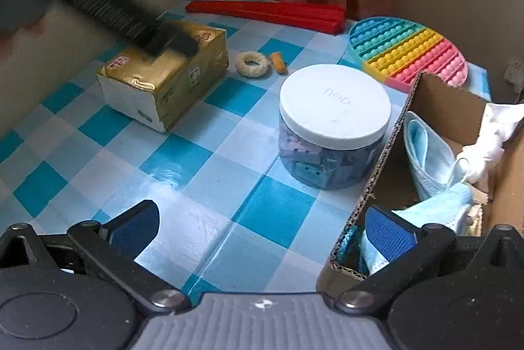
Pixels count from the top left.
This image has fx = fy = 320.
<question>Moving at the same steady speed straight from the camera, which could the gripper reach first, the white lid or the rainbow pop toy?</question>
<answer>the white lid</answer>
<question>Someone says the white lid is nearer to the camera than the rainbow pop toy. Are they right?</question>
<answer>yes</answer>
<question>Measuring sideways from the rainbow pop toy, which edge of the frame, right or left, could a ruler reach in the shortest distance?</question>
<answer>right</answer>
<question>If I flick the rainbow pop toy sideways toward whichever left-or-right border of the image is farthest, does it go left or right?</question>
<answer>left</answer>
